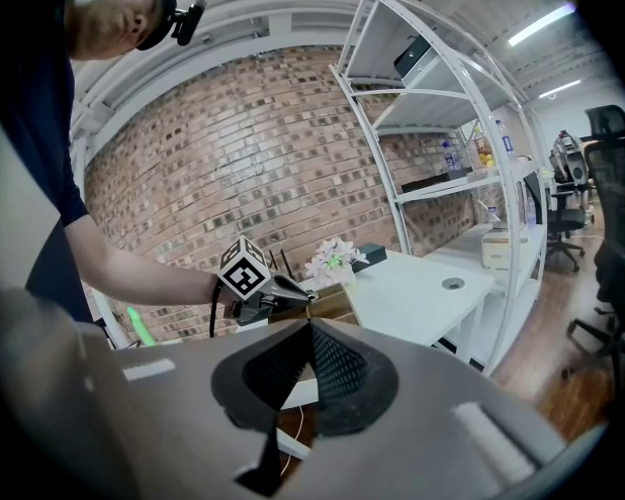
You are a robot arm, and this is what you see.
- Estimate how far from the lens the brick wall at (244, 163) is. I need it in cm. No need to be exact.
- About 68 centimetres
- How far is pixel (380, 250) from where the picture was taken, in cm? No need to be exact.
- About 67 centimetres
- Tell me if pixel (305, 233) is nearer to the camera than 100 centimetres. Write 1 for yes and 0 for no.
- 1
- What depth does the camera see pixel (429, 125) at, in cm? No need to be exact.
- About 70 centimetres
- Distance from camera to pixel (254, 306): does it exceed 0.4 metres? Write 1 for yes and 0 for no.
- 0
